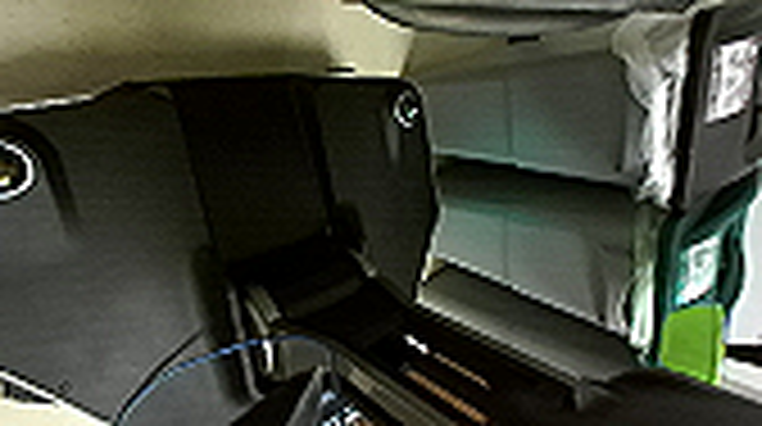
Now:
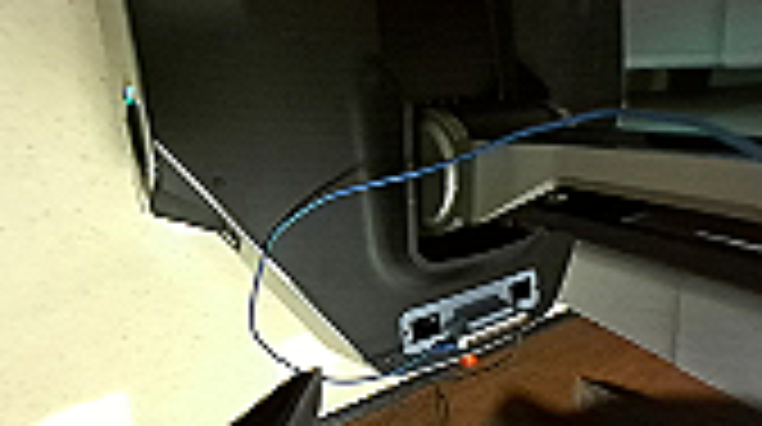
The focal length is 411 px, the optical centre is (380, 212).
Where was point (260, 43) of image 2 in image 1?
[92, 257]
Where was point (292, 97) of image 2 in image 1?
[128, 295]
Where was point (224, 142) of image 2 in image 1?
[66, 348]
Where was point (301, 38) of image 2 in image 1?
[131, 245]
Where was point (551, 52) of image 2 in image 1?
[368, 190]
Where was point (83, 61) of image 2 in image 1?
out of view
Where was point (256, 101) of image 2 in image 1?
[93, 306]
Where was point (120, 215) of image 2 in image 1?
out of view
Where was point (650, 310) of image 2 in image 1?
hidden
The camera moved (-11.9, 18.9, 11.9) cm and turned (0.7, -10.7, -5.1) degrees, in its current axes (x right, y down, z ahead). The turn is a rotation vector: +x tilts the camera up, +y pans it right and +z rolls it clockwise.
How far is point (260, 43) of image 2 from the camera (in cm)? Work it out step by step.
Same point in image 1: (92, 257)
Lens distortion: small
With the camera's turn undone = (92, 257) rotated by (-0.7, 10.7, 5.1) degrees = (191, 237)
Parallax in y = 237 - 43 = 194 px
Pixels from centre = 237 - 212 = 25 px
Depth = (focal length × move down - pixels from centre × move ahead) / parallax = (411 × 18.9 - 25 × 11.9) / 194 = (7767.9 - 297.5) / 194 = 7470.4 / 194 = 38.5 cm
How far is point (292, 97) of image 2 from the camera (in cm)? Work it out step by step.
Same point in image 1: (128, 295)
Lens distortion: small
With the camera's turn undone = (128, 295) rotated by (-0.7, 10.7, 5.1) degrees = (217, 275)
Parallax in y = 275 - 97 = 178 px
Pixels from centre = 275 - 212 = 63 px
Depth = (focal length × move down - pixels from centre × move ahead) / parallax = (411 × 18.9 - 63 × 11.9) / 178 = (7767.9 - 749.7) / 178 = 7018.2 / 178 = 39.4 cm
